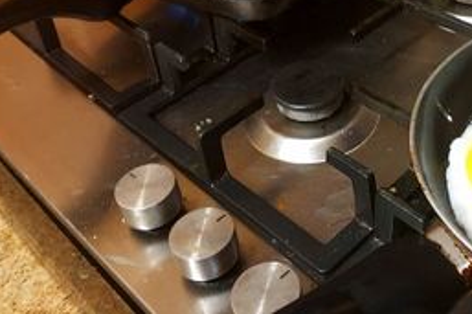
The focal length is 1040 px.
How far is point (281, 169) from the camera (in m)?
0.682
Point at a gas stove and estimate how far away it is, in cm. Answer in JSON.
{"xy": [302, 109], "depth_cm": 68.3}
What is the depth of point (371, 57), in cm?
76.7
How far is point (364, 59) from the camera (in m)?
0.766
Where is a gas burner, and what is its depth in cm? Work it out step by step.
Location: (309, 116)
Opposite edges: (243, 122), (379, 114)
Size in the image = sqrt((379 - 243)^2 + (122 - 114)^2) = 136 px
Real size ≈ 9.1 cm
Depth = focal length * real size / size in the image = 1040 * 9.1 / 136 = 69.6 cm
